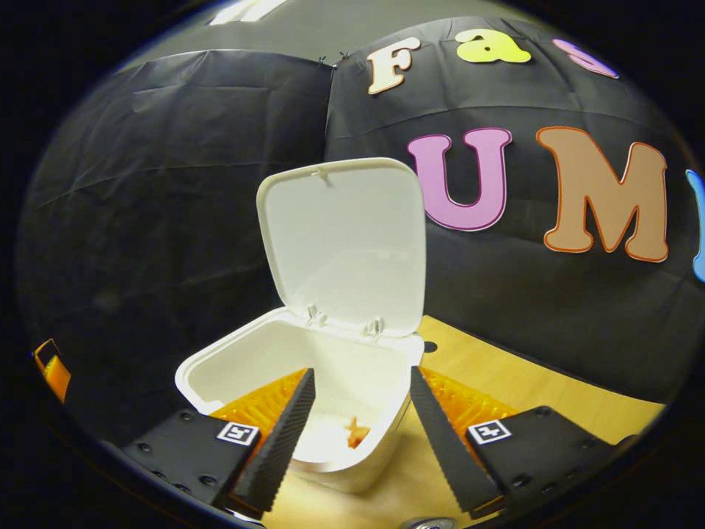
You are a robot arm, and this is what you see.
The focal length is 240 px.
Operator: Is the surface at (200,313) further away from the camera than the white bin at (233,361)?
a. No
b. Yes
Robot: b
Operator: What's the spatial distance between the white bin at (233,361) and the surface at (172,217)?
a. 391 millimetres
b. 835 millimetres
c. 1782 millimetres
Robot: b
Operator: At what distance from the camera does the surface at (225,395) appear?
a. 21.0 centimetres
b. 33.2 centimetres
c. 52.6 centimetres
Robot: a
